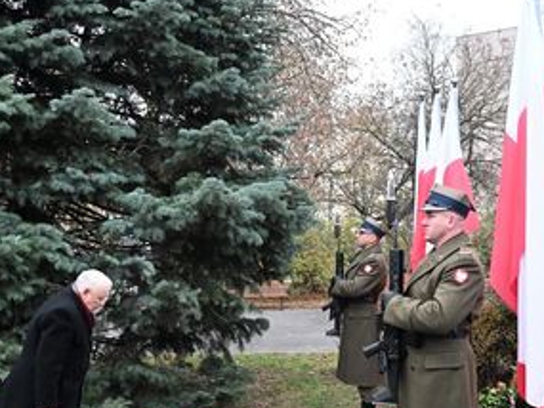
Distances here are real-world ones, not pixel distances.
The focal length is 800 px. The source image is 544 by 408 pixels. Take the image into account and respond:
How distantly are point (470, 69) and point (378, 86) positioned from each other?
4453mm

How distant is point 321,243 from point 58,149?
1815 cm

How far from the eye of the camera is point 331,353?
13.8 m

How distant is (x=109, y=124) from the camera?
811 cm

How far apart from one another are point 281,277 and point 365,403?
71.3 inches

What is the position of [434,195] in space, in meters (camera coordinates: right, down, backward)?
(0.93, -0.05, -4.52)

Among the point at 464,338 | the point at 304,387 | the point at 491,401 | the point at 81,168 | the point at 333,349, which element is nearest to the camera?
the point at 464,338

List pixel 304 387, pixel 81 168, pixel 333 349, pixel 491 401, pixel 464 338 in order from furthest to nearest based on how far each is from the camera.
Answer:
pixel 333 349
pixel 304 387
pixel 81 168
pixel 491 401
pixel 464 338

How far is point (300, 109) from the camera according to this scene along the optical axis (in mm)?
20659

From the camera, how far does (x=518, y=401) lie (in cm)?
640

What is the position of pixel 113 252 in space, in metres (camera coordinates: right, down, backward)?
(-1.65, 0.51, -8.58)

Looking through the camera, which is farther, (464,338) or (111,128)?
(111,128)

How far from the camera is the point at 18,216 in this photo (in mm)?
7713

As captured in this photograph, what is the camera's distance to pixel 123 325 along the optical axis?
26.7 feet

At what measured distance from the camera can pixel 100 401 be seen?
8222 millimetres

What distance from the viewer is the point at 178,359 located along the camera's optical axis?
918 centimetres

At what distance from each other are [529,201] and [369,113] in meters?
26.7

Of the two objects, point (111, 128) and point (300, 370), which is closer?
point (111, 128)

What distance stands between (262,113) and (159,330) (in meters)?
2.71

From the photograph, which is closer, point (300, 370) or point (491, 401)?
point (491, 401)

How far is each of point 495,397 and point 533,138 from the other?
3.55 metres

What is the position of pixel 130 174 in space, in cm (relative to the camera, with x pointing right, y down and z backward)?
(-148, -32, -856)

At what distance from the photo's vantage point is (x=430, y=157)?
896cm
